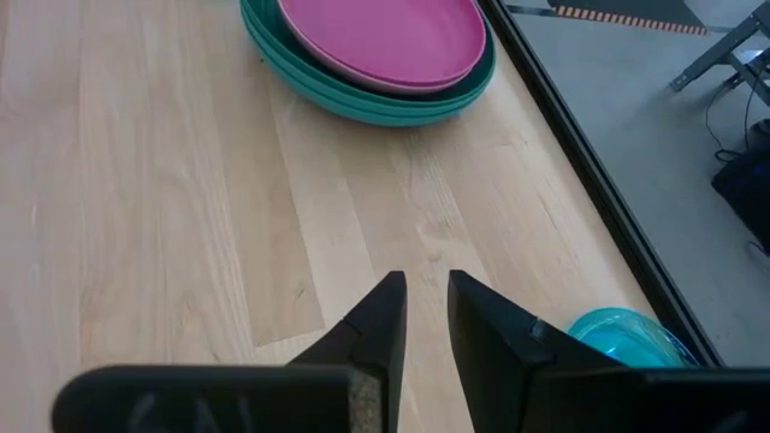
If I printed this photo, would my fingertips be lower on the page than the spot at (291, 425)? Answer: no
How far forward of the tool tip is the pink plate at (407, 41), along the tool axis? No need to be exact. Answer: 33 cm
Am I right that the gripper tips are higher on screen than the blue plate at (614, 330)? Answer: yes
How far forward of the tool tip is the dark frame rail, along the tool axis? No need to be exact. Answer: 22 cm
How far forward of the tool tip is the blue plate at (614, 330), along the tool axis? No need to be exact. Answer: 18 cm
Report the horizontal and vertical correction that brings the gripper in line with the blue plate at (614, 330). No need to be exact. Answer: right 18 cm / down 15 cm
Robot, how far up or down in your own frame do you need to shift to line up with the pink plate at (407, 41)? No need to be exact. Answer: up 8 cm
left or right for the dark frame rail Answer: right
